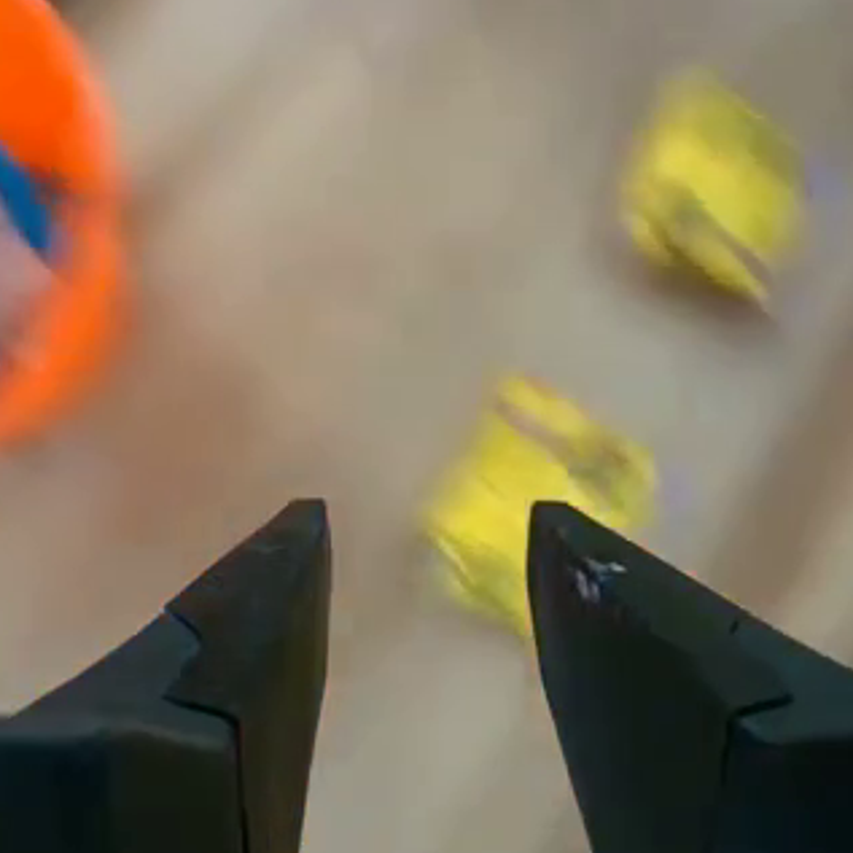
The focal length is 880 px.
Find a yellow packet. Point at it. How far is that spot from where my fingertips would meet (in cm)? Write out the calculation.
Where the fingertips would meet: at (439, 547), depth ≈ 11.0 cm
Yellow packet: at (542, 458), depth ≈ 30.6 cm
Ahead = object depth - fingertip depth = 30.6 - 11.0 = 19.6 cm
Right of the fingertips ≈ 5.4 cm
Down from the fingertips ≈ 0.3 cm
Straight-line distance = sqrt(ahead^2 + right^2 + down^2) = sqrt(19.6^2 + 5.4^2 + 0.3^2) = 20.3 cm
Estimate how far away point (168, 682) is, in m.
0.06
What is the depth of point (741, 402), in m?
0.32
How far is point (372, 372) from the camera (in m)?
0.32
